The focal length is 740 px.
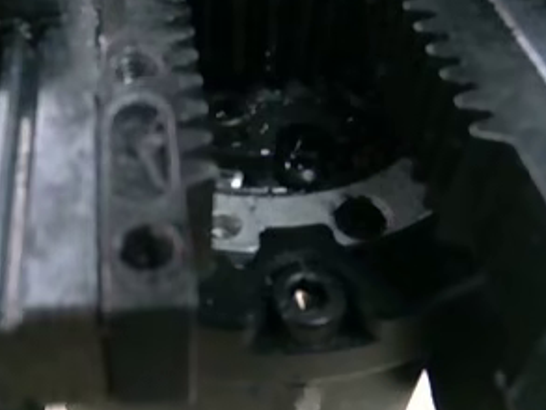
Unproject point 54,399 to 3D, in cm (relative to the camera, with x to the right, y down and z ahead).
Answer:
(-1.3, 1.2, 4.4)

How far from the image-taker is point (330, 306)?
56 mm

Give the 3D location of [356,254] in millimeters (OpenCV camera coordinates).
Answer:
(6, 4, 59)

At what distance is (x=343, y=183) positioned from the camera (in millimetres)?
63

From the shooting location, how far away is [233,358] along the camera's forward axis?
56mm

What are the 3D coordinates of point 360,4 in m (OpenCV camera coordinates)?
(0.007, -0.017, 0.064)

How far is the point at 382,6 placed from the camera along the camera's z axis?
5.9 cm

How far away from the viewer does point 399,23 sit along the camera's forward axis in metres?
0.057

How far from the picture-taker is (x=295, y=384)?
63 mm

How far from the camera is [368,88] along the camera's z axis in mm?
67

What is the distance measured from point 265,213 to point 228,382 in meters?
0.014

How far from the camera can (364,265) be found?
5.8 cm

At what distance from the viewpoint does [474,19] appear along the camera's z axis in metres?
0.056
